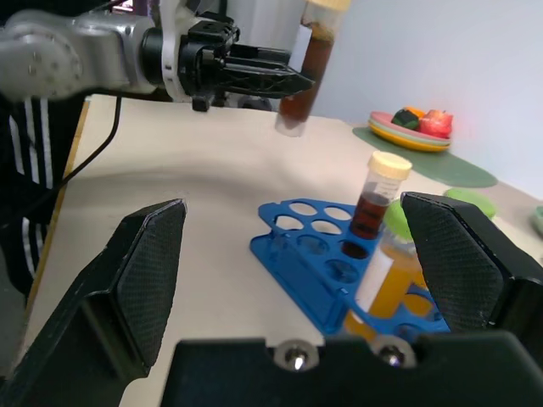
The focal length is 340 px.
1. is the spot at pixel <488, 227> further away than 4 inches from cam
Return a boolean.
False
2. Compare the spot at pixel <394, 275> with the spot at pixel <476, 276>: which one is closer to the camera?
The spot at pixel <476, 276>.
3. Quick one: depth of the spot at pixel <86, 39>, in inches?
9.8 inches.
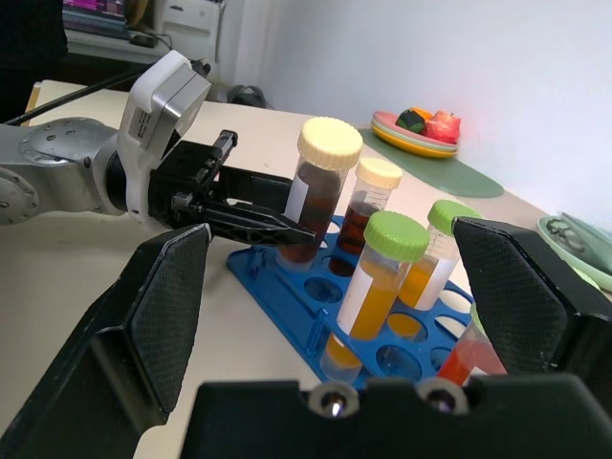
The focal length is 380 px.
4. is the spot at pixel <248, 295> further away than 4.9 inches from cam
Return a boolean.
True
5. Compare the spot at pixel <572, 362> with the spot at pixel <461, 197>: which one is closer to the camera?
The spot at pixel <572, 362>.
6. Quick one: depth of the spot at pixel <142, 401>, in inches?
2.6 inches.
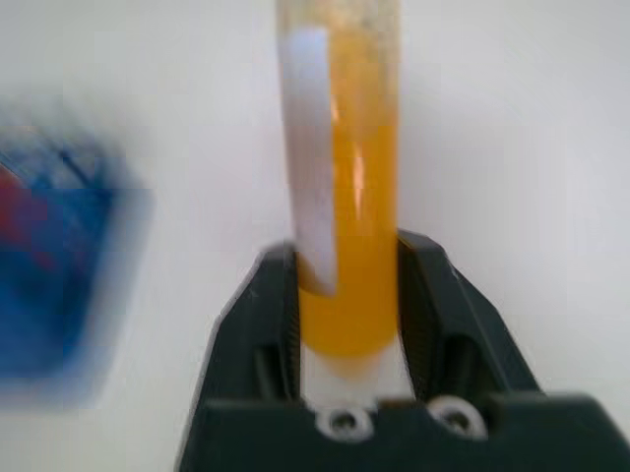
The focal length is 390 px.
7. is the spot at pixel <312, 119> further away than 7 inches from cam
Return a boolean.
False
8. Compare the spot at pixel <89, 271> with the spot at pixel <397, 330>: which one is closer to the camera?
The spot at pixel <397, 330>.
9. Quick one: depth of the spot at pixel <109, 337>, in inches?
7.1 inches.
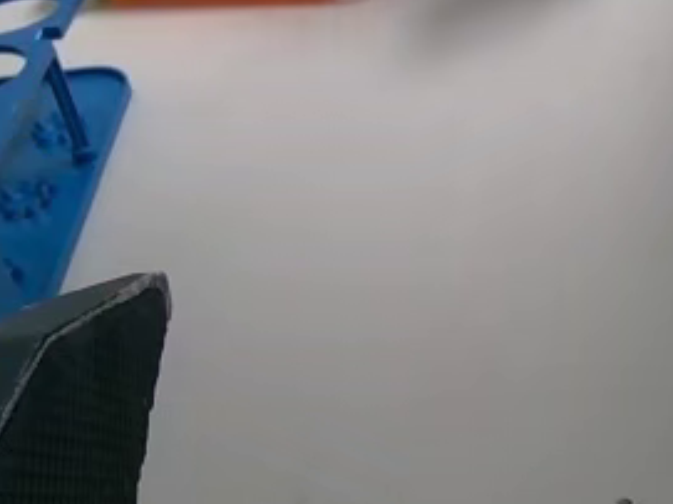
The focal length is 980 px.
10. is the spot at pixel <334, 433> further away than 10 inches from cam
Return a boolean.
False
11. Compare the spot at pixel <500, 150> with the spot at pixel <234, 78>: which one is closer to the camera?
The spot at pixel <500, 150>.
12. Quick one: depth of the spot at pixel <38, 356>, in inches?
3.0 inches.
